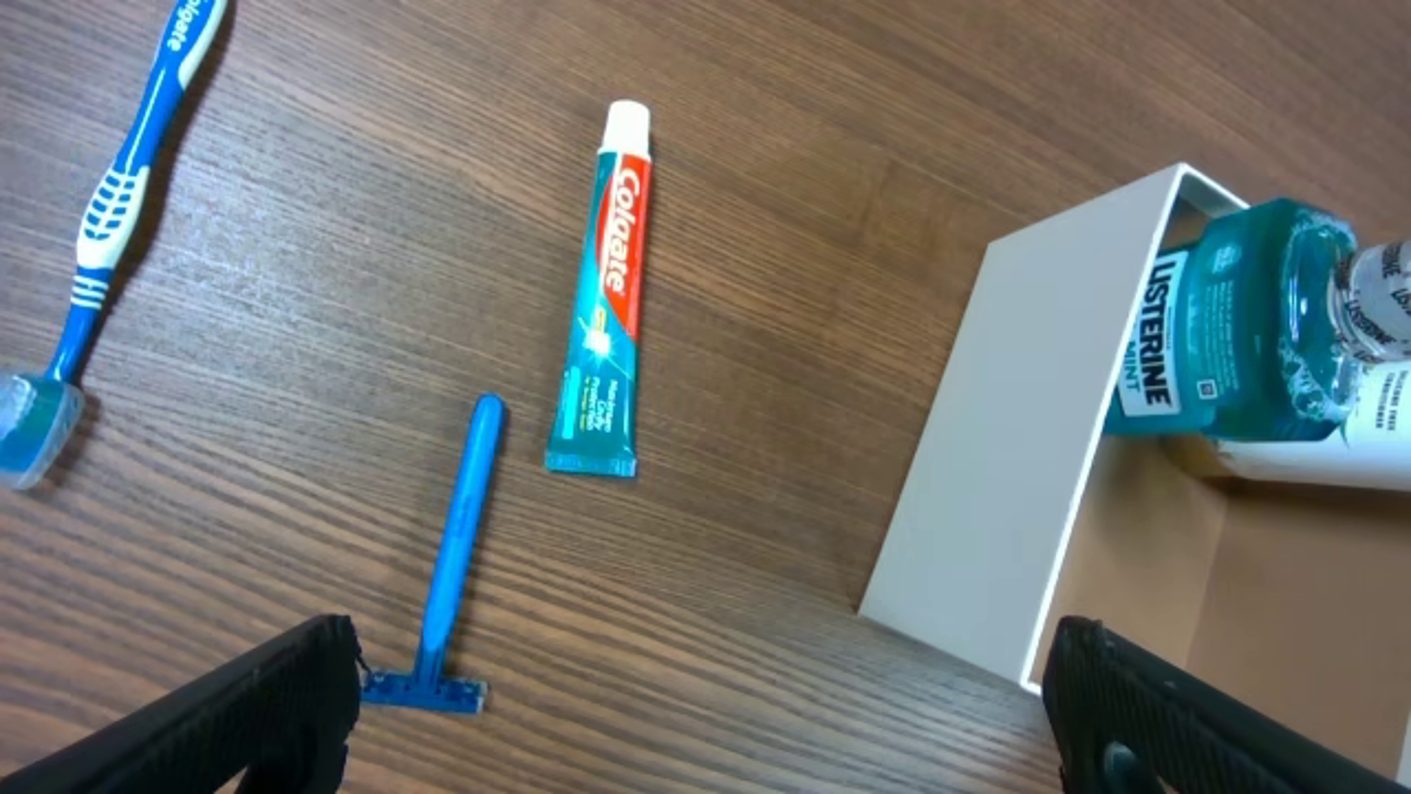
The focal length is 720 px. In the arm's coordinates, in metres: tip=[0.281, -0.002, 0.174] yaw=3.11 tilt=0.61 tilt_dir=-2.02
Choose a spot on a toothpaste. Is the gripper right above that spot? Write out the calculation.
Toothpaste: at (589, 442)
Where the gripper would land: (569, 533)
Offset right in the picture ≈ 0.006 m
Offset up in the picture ≈ 0.034 m
Picture right, in the arm's axes = (cos(yaw), sin(yaw)) = (cos(3.11), sin(3.11)) = (-1.000, 0.032)
Picture up, in the arm's axes = (-sin(yaw), cos(yaw)) = (-0.032, -1.000)
Move = offset right × picture right + offset up × picture up = 0.006 × (-1.000, 0.032) + 0.034 × (-0.032, -1.000) = (-0.007, -0.034) m
Target = tip + move = (0.281, -0.002) + (-0.007, -0.034) = (0.274, -0.036) m
Length of the move = √((-0.007)² + (-0.034)²) = 0.035 m
Lined up (within 0.02 m)? 0.035 ≥ 0.02, so no
